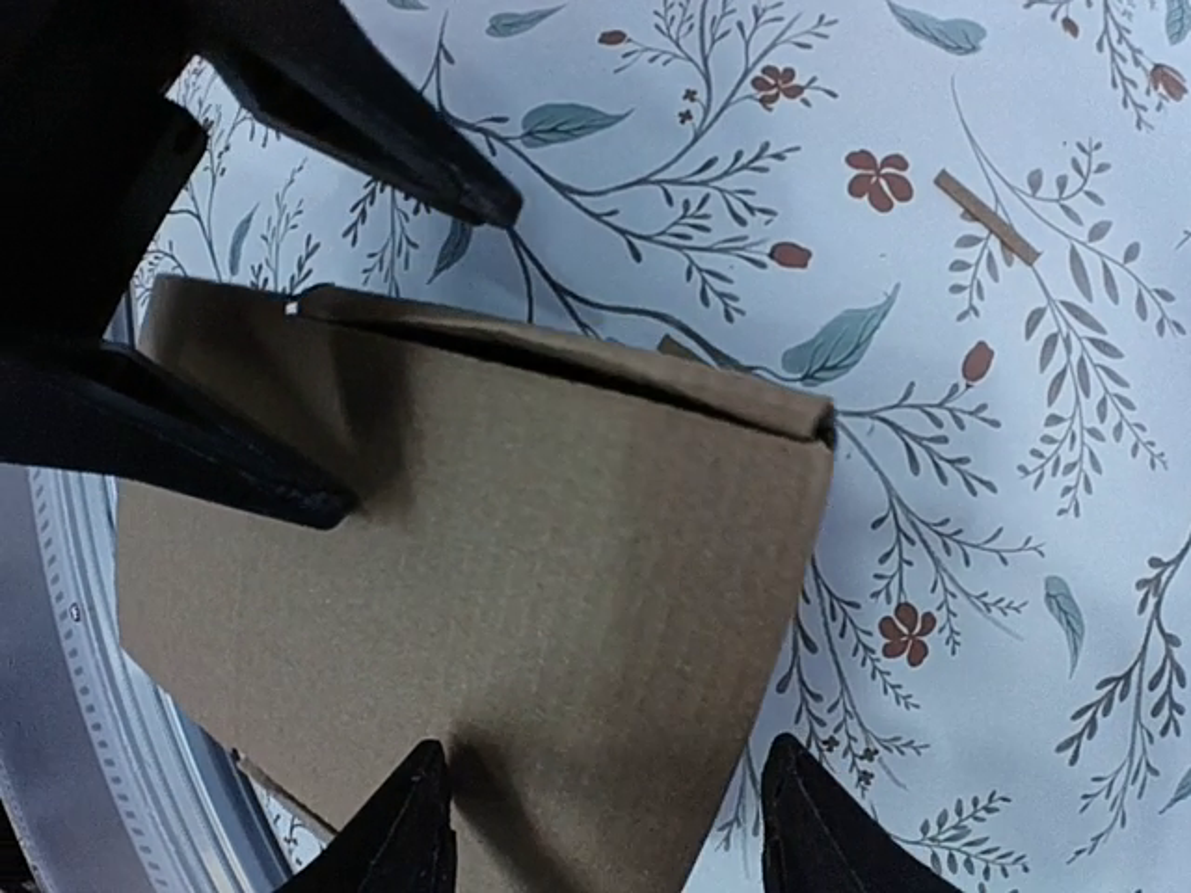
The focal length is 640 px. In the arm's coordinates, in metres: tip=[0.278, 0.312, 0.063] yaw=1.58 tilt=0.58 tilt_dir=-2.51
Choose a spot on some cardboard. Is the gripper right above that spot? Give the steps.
Cardboard: pixel (555, 594)
Spot straight below the gripper: (606, 770)
Offset right in the image ≈ -0.004 m
Offset up in the image ≈ 0.031 m
Image right, in the arm's axes = (cos(yaw), sin(yaw)) = (cos(1.58), sin(1.58)) = (-0.009, 1.000)
Image up, in the arm's axes = (-sin(yaw), cos(yaw)) = (-1.000, -0.009)
Move = offset right × image right + offset up × image up = -0.004 × (-0.009, 1.000) + 0.031 × (-1.000, -0.009) = (-0.031, -0.004) m
New position = tip + move = (0.278, 0.312) + (-0.031, -0.004) = (0.247, 0.308) m
Length of the move = √((-0.031)² + (-0.004)²) = 0.031 m
Lined up (within 0.02 m)? 0.031 ≥ 0.02, so no
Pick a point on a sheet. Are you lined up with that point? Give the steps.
Sheet: pixel (726, 162)
Spot straight below the gripper: (606, 770)
Offset right in the image ≈ 0.014 m
Offset up in the image ≈ 0.122 m
Image right, in the arm's axes = (cos(yaw), sin(yaw)) = (cos(1.58), sin(1.58)) = (-0.009, 1.000)
Image up, in the arm's axes = (-sin(yaw), cos(yaw)) = (-1.000, -0.009)
Move = offset right × image right + offset up × image up = 0.014 × (-0.009, 1.000) + 0.122 × (-1.000, -0.009) = (-0.122, 0.013) m
New position = tip + move = (0.278, 0.312) + (-0.122, 0.013) = (0.156, 0.325) m
Length of the move = √((-0.122)² + 0.013²) = 0.123 m
Lined up (within 0.02 m)? 0.123 ≥ 0.02, so no
